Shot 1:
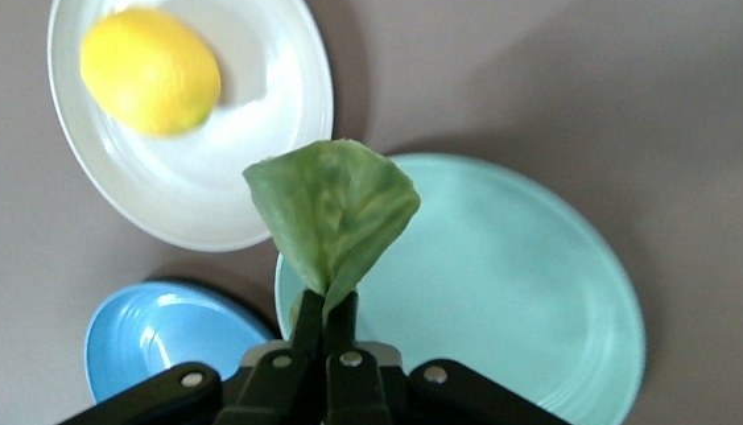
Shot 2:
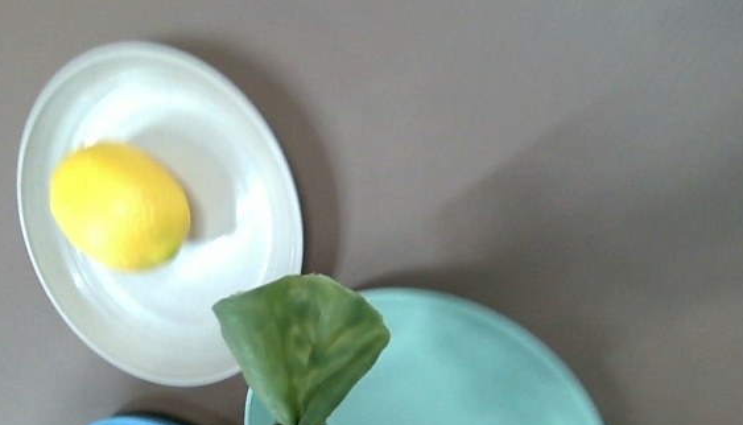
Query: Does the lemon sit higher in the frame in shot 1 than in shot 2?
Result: yes
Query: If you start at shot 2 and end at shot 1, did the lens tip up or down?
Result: down
